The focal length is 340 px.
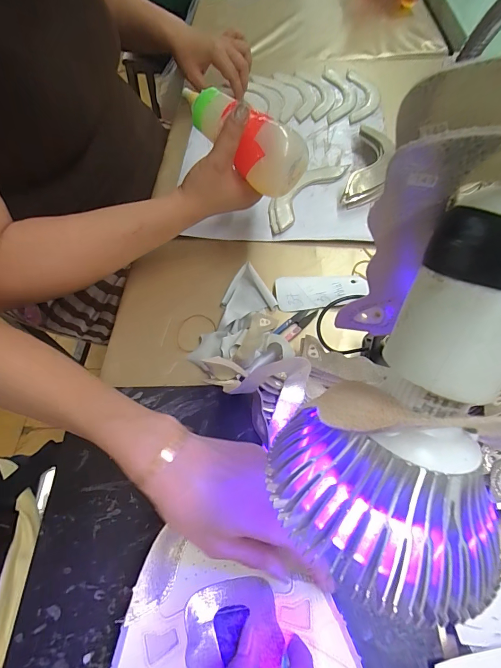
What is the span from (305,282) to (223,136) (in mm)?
174

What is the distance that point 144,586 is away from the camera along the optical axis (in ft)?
0.793

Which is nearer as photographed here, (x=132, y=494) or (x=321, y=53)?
(x=132, y=494)

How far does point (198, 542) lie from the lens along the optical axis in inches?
8.52

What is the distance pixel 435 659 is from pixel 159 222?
439mm

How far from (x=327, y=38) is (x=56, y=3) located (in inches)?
20.94

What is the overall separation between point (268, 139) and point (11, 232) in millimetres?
269

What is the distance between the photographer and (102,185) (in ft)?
1.484

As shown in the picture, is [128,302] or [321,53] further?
[321,53]

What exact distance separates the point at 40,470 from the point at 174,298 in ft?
0.776

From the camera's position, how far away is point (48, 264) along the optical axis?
1.166 ft

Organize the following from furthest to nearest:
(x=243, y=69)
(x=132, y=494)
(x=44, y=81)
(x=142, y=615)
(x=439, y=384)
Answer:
(x=243, y=69) → (x=44, y=81) → (x=132, y=494) → (x=142, y=615) → (x=439, y=384)

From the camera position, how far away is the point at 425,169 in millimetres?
93

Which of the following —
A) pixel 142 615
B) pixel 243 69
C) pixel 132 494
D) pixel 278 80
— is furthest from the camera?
pixel 278 80

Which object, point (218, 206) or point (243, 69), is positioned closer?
point (218, 206)

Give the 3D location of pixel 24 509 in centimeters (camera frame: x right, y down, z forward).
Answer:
(-21.6, 16.8, 32.7)

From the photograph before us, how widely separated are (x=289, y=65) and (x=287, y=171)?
1.687 ft

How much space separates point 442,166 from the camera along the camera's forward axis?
91 millimetres

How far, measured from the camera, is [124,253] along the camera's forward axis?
37.8 cm

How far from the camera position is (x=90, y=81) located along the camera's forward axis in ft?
1.210

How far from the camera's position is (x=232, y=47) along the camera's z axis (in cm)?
55.2

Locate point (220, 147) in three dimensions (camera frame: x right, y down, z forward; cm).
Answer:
(-3.0, -18.4, 33.6)

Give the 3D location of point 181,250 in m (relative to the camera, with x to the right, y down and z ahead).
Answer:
(-0.092, -0.111, 0.453)
